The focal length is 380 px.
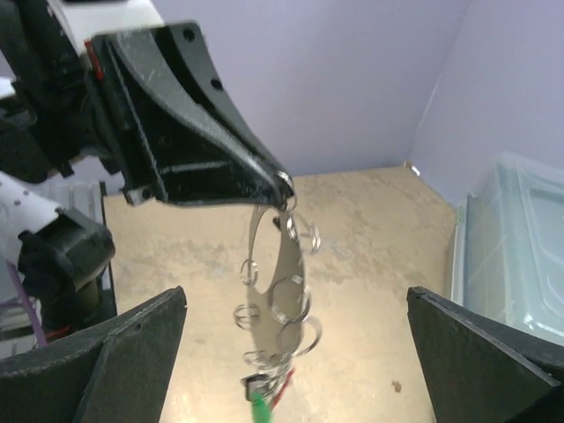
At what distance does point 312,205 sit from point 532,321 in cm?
49.7

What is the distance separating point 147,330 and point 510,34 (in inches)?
34.07

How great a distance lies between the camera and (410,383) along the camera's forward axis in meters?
0.494

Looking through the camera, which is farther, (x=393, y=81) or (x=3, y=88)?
(x=393, y=81)

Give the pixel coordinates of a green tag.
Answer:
(261, 411)

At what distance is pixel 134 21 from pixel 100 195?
1.819ft

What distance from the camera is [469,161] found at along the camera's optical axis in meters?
0.843

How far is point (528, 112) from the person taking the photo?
0.705 m

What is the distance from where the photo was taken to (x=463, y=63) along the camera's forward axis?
0.827 meters

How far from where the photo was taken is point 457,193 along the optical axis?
0.882 metres

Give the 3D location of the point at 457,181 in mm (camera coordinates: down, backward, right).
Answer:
(-72, -881, 415)

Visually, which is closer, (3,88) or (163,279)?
(3,88)

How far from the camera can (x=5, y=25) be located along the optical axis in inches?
9.78

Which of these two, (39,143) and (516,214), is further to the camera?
(516,214)

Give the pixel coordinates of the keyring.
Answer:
(278, 285)

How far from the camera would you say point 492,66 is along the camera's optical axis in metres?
0.765

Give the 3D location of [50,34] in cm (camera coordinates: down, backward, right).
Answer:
(-11.3, -25.2, -14.8)

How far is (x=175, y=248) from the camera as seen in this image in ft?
2.076

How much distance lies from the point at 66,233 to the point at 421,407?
18.56 inches
